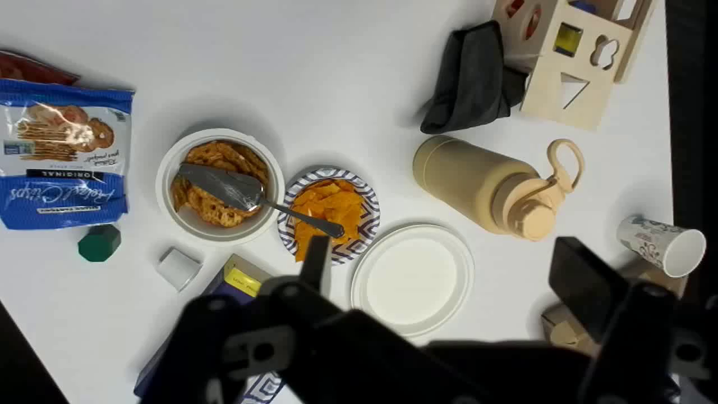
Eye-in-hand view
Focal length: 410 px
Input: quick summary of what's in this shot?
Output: A robot gripper over a pale table with bowls of snacks, a serving utensil, a white plate, a tan bottle, a paper cup, a snack bag and a wooden shape-sorter box.
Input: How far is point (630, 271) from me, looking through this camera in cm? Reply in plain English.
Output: The depth is 82.1 cm.
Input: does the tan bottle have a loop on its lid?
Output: Yes, there's a loop handle on the lid.
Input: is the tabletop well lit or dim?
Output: Well lit
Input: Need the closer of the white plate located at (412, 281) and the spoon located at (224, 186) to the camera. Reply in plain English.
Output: The spoon is closer.
